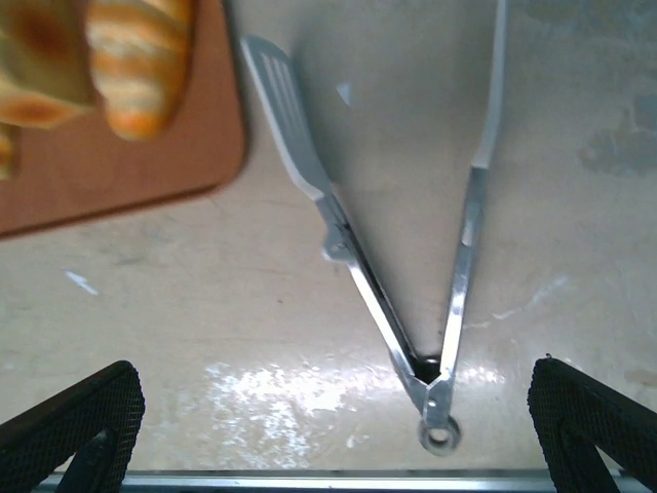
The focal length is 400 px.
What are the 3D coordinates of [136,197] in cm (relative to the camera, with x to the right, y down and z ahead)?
(-13.5, -3.3, 28.1)

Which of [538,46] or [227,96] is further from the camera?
[227,96]

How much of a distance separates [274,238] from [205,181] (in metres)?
0.06

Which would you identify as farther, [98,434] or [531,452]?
[531,452]

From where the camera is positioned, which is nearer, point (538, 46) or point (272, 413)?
point (538, 46)

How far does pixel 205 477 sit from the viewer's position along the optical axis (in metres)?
0.29

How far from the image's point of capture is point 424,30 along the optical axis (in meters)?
0.22

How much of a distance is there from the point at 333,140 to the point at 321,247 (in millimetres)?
65

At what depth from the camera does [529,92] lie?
21.1cm

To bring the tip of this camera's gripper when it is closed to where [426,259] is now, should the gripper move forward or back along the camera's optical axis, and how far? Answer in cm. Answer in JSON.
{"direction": "forward", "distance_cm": 13.7}

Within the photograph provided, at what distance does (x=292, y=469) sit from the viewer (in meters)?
0.27

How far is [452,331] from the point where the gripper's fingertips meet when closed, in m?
0.15

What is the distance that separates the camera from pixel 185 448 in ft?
0.95

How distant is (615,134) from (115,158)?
1.009 ft

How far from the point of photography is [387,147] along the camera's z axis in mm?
234

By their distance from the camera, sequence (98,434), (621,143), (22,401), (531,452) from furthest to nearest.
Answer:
1. (22,401)
2. (531,452)
3. (621,143)
4. (98,434)

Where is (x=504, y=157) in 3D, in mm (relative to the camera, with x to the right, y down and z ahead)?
(95, -47, 217)

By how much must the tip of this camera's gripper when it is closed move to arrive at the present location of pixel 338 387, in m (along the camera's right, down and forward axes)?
(0.005, 0.058, 0.159)

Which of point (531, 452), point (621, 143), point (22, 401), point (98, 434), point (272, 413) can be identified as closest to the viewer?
point (98, 434)

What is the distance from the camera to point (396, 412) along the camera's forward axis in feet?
0.81

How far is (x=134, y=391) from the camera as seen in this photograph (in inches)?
3.70

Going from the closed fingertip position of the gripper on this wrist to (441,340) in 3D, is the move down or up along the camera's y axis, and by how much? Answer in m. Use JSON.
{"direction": "down", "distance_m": 0.023}

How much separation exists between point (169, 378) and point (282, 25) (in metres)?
0.25

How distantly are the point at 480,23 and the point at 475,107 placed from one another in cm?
4.4

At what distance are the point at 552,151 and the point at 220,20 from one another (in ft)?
0.70

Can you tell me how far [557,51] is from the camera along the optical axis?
8.12 inches

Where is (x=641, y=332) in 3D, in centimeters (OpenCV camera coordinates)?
(16.2, 4.6, 20.6)
